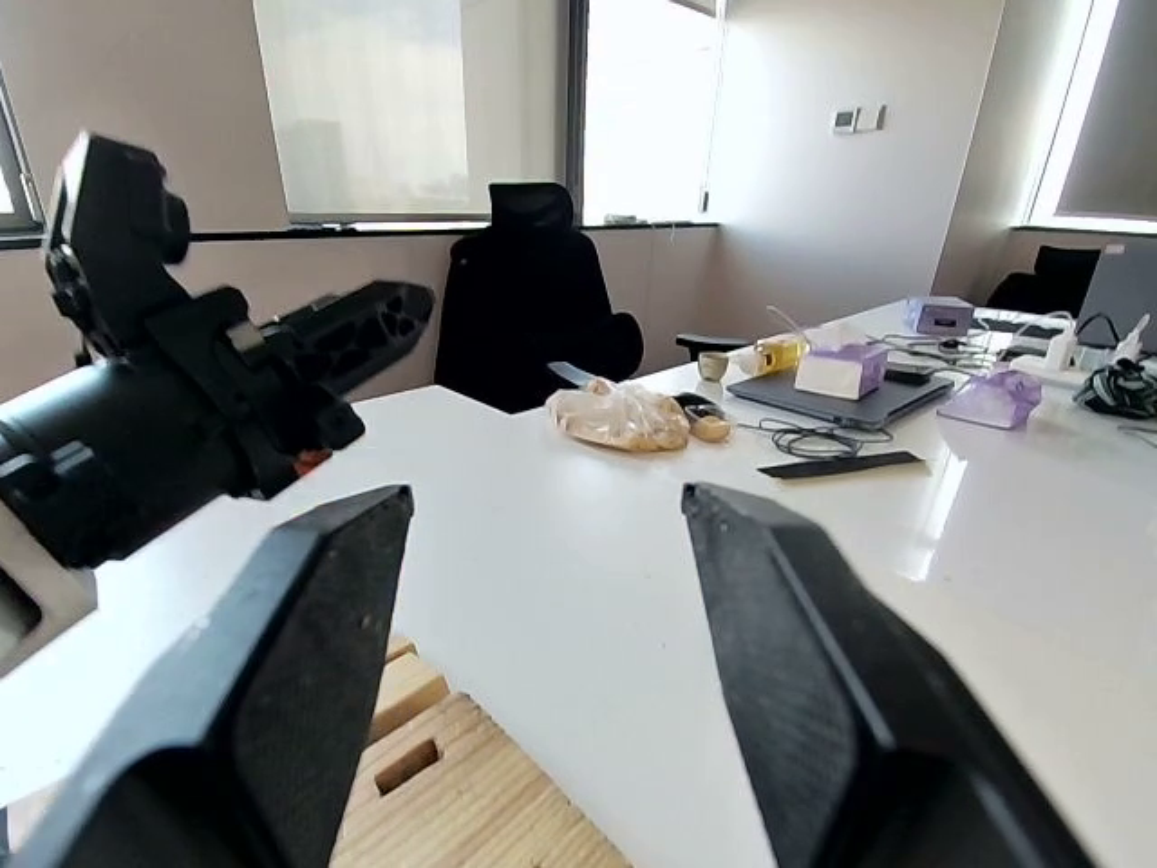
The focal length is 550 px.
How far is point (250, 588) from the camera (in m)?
0.067
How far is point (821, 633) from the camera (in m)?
0.061
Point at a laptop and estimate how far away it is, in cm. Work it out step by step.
Pixel: (772, 389)
Endpoints: (739, 397), (926, 404)
Apparent span = √((926 − 739)² + (404 − 397)²) = 187 px
Physical span ≈ 28.5 cm
Depth = focal length × physical span / apparent span = 550 × 28.5 / 187 = 83.8 cm
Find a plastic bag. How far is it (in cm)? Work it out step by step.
Pixel: (624, 416)
Endpoints: (551, 399), (688, 430)
Apparent span = √((688 − 551)² + (430 − 399)²) = 140 px
Physical span ≈ 19.5 cm
Depth = focal length × physical span / apparent span = 550 × 19.5 / 140 = 76.6 cm
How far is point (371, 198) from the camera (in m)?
1.509
